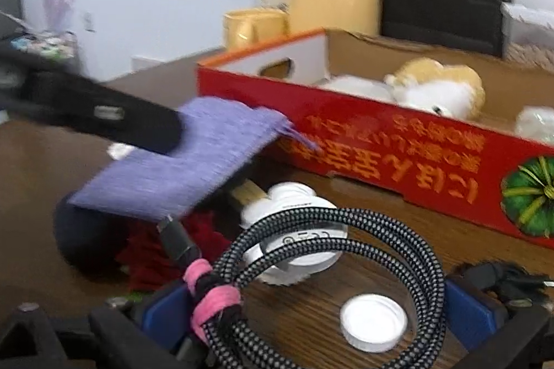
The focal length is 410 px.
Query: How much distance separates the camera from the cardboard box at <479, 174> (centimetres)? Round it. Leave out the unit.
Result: 24
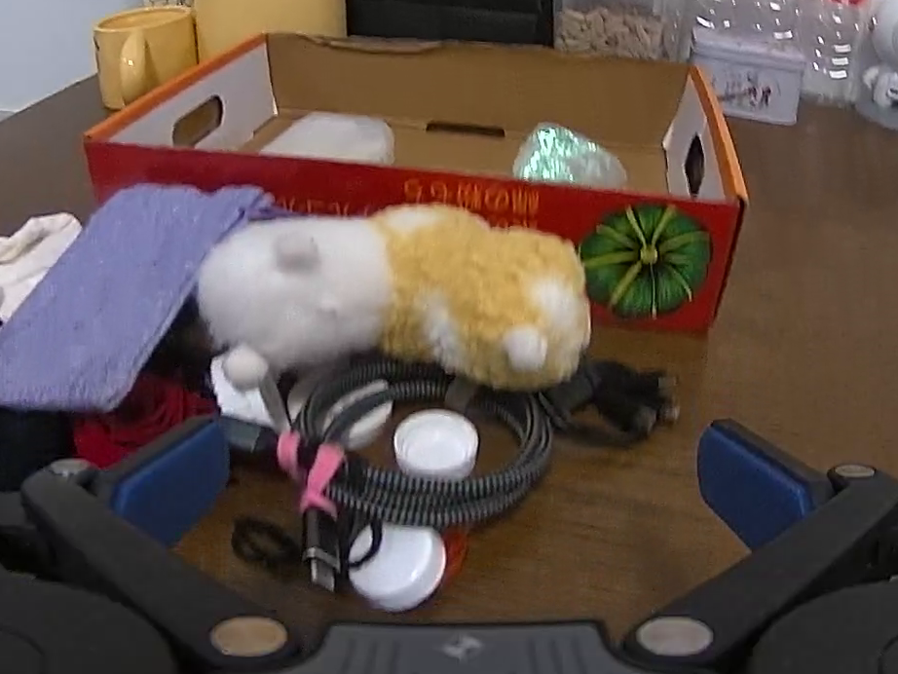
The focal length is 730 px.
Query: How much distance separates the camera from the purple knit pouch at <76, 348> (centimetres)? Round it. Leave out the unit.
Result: 24
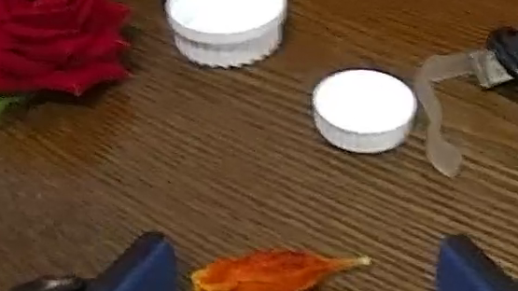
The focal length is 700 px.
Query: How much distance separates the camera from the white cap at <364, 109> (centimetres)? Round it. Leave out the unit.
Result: 20
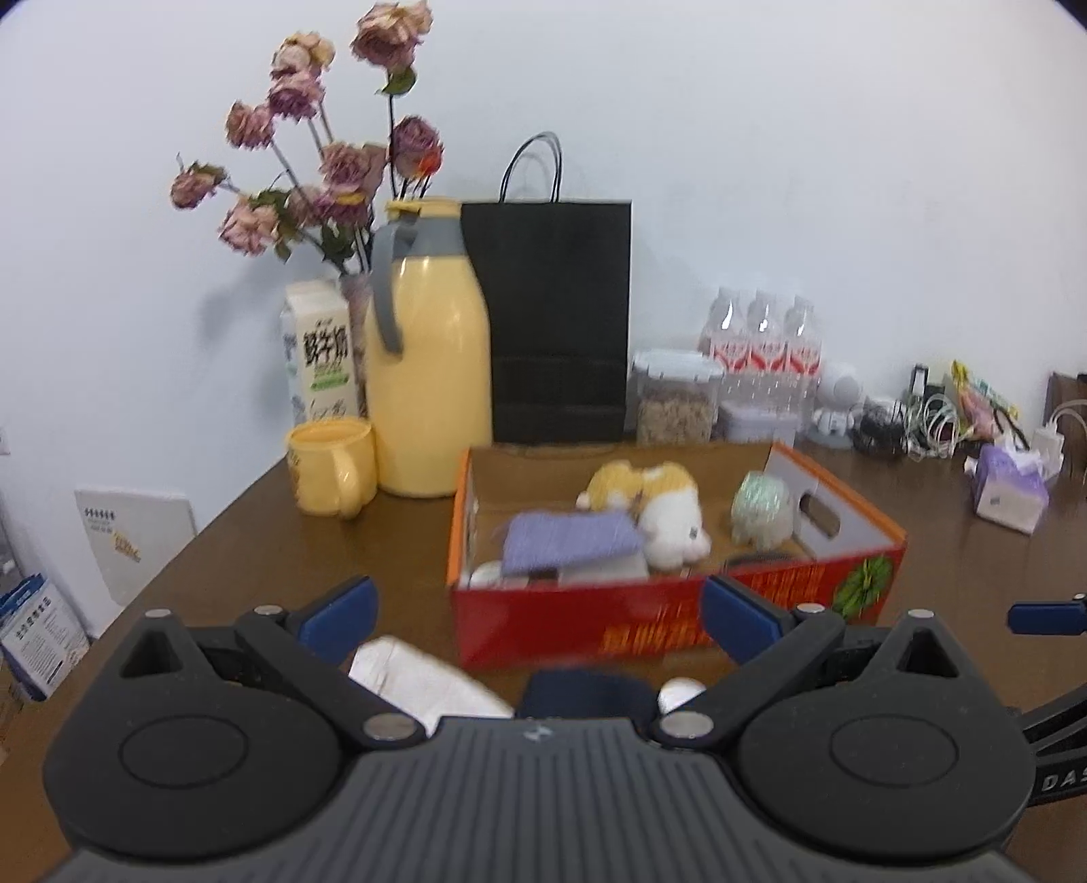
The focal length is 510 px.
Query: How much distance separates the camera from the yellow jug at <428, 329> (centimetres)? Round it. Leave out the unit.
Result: 48
